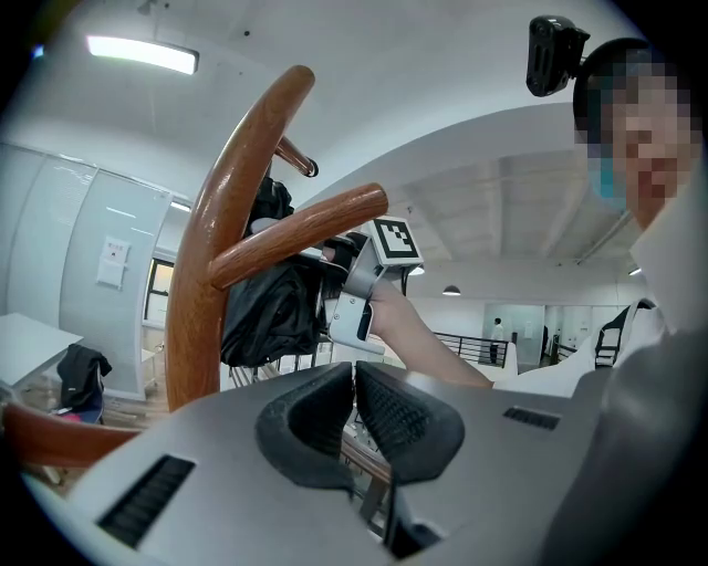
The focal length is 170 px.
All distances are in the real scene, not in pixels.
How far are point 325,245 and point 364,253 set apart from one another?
0.039 meters

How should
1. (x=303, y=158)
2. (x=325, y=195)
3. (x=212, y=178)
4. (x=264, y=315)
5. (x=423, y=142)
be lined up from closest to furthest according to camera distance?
(x=212, y=178)
(x=264, y=315)
(x=303, y=158)
(x=423, y=142)
(x=325, y=195)

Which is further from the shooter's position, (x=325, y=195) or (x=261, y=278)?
(x=325, y=195)

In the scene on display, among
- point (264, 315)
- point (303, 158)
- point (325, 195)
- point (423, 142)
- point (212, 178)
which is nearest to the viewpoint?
point (212, 178)

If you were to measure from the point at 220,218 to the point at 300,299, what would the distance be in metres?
0.095

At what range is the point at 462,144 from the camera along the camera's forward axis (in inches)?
18.39

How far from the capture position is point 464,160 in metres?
0.539

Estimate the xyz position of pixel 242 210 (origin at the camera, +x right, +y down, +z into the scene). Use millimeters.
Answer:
(-67, -43, 86)

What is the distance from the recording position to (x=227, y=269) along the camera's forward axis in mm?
73

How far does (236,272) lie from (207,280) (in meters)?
0.018

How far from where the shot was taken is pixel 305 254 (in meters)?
0.148

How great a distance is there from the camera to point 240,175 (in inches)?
3.20

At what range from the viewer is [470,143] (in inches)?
17.69

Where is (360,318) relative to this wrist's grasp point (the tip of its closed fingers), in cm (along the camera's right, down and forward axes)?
(-0.2, -1.5, 5.7)

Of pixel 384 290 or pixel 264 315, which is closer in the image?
pixel 264 315

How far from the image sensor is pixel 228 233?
0.079 metres

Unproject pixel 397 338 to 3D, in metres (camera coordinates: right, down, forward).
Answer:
(0.051, 0.068, 0.187)

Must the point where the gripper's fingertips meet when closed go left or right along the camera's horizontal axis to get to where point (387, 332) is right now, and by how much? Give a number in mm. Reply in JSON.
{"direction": "right", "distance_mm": 31}

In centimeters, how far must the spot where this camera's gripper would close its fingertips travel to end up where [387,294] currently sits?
8.8

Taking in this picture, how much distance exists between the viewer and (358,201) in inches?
2.87

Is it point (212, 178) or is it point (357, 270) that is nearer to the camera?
point (212, 178)

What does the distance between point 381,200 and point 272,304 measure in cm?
11.8

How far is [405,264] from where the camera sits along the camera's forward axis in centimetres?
17.4

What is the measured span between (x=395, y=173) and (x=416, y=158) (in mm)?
131

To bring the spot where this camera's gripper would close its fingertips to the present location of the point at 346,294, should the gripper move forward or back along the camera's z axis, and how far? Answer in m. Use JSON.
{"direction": "forward", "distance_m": 0.056}

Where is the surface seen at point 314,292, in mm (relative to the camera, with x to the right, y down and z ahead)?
(-42, 12, 176)

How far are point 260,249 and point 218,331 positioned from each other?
5.5 centimetres
